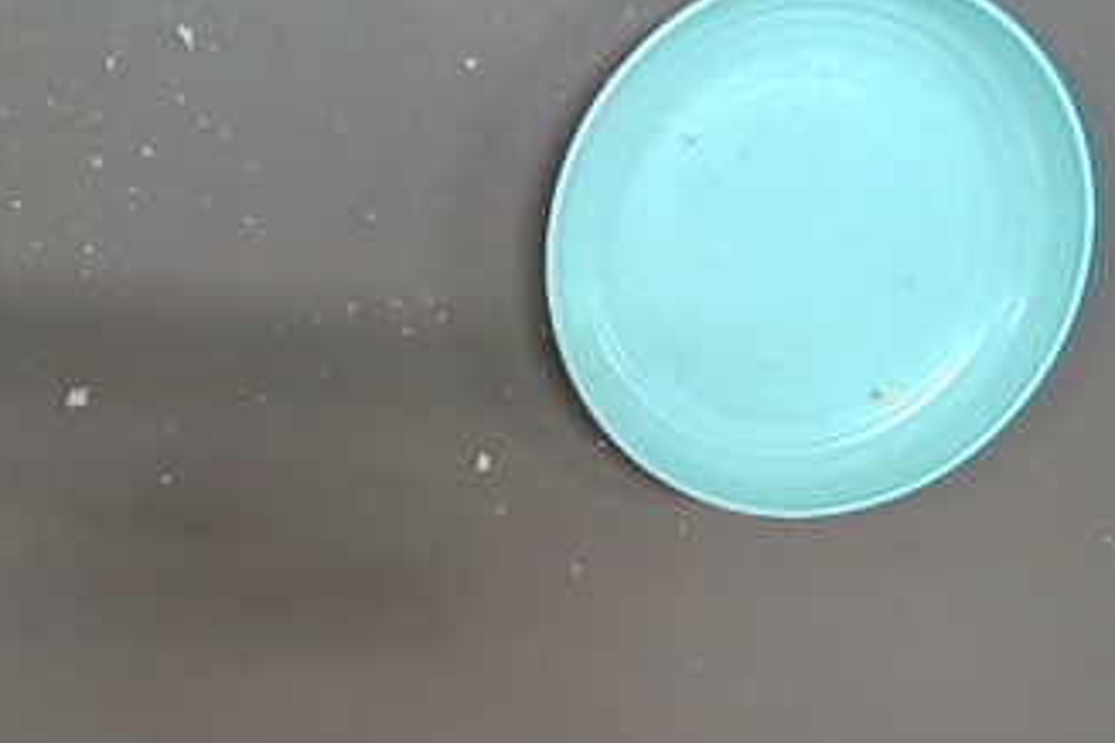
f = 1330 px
[request] With the gripper opened to 100 mm, will the mint-green plate fit between the fingers? Reply YES or NO.
[reply] NO.
